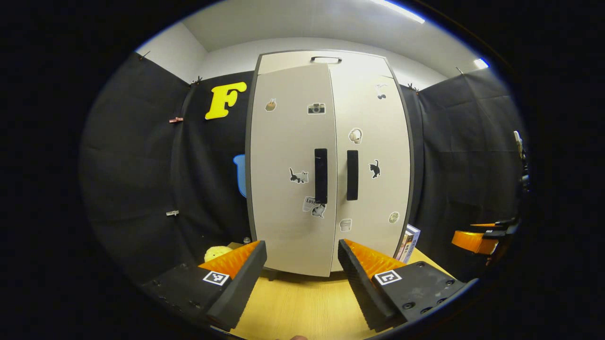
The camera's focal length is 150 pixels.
- i need the depth for the point at (215, 207)
Tell me briefly.
- 82.2 cm.
- Is the point at (234, 100) located more distant from the camera compared to the point at (328, 123)?
- Yes
- Can you see whether the point at (420, 162) or the bar handle at (321, 175) is farther from the camera? Answer in a sentence.
- The point at (420, 162) is more distant.
- For the point at (415, 97) and the point at (289, 270), which is farther from the camera? Answer in a sentence.
- My answer is the point at (415, 97).
- How far from the point at (328, 123) is the bar handle at (321, 175)? Tell me briefly.
- Roughly 15.2 cm.
- Tell me how far into the scene the point at (276, 226) sits, measured from the camera. Tell me briefly.
- 40.1 cm, roughly.
